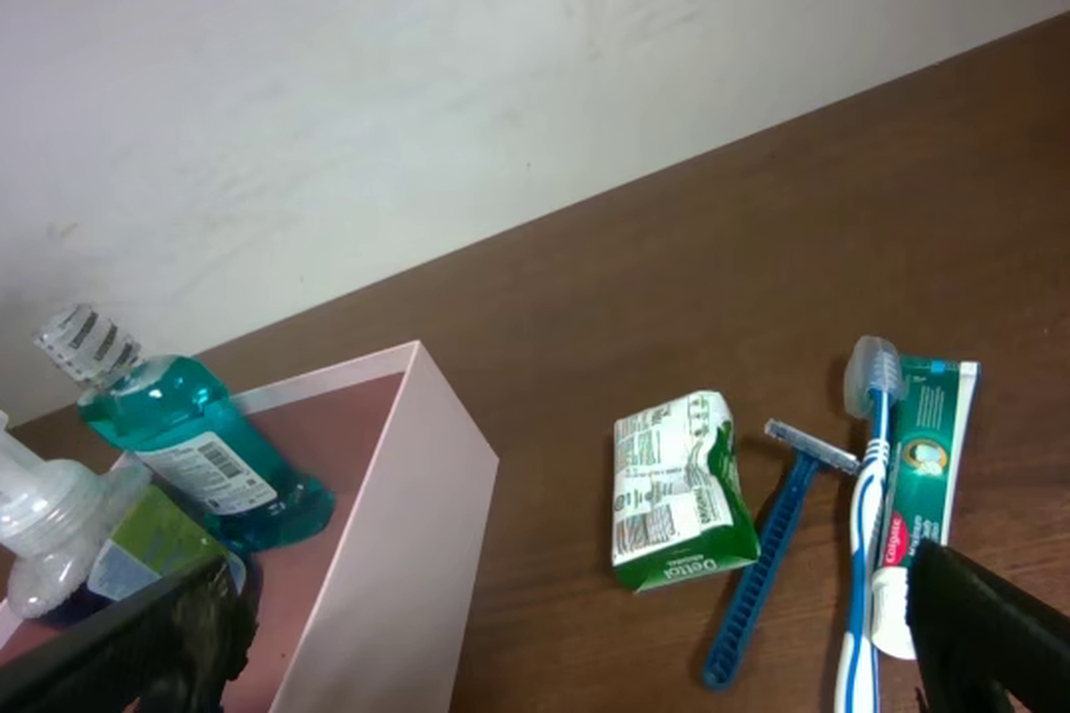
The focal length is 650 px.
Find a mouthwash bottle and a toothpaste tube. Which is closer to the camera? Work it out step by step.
Mouthwash bottle: at (153, 405), depth ~ 31.6 cm
Toothpaste tube: at (934, 408), depth ~ 26.7 cm
Depths: 26.7 < 31.6
Closer to the camera: toothpaste tube
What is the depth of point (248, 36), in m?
0.535
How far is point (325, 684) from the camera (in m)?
0.203
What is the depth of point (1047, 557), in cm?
21.9
